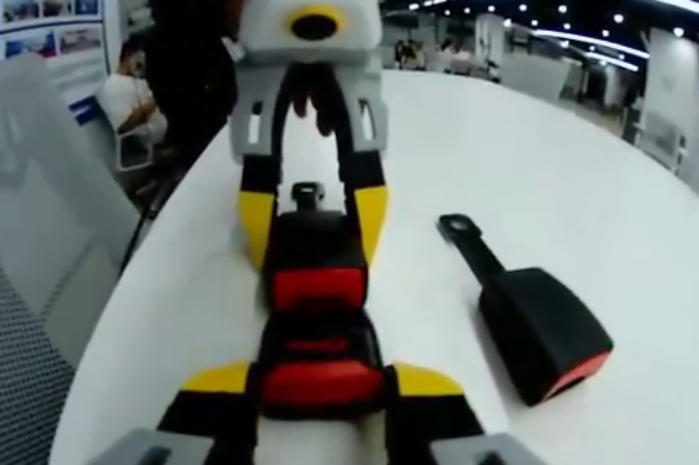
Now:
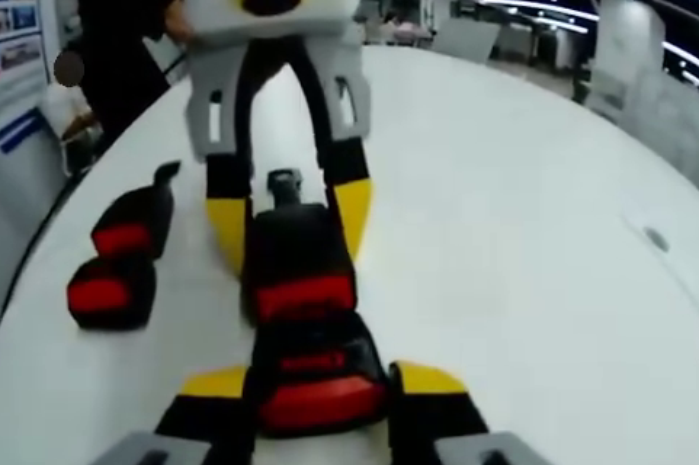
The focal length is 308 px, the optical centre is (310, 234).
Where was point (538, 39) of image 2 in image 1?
[588, 75]
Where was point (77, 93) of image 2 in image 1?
[139, 87]
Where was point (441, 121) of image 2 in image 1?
[557, 169]
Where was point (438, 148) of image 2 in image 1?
[571, 201]
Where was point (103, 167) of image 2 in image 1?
[206, 172]
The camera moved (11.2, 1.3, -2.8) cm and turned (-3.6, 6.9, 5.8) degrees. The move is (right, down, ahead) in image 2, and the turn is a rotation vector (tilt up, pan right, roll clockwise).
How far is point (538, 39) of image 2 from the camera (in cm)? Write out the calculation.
In image 1: (588, 75)
Lens distortion: too large to triangulate
Depth ≈ 356.4 cm
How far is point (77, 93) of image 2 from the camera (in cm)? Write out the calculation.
In image 1: (139, 87)
Lens distortion: too large to triangulate
Depth ≈ 121.8 cm
